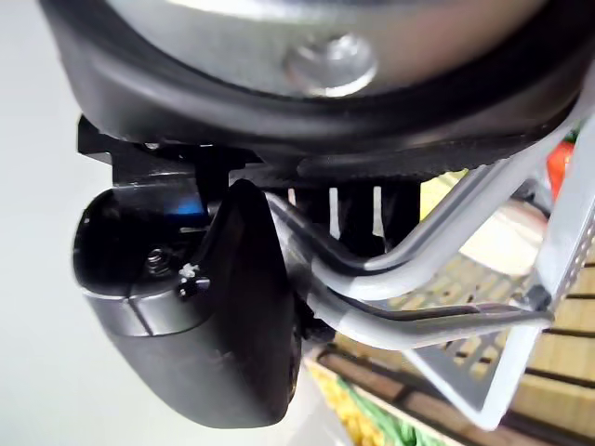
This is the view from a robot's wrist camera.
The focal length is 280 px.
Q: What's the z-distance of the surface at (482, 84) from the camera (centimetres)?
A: 4.6 cm
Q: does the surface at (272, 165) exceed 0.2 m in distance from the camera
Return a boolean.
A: false
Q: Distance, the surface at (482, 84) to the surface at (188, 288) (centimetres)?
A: 6.1 cm
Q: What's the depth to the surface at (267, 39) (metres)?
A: 0.039 m
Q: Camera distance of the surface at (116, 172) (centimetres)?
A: 6.0 cm
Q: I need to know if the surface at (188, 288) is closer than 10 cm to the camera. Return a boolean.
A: true
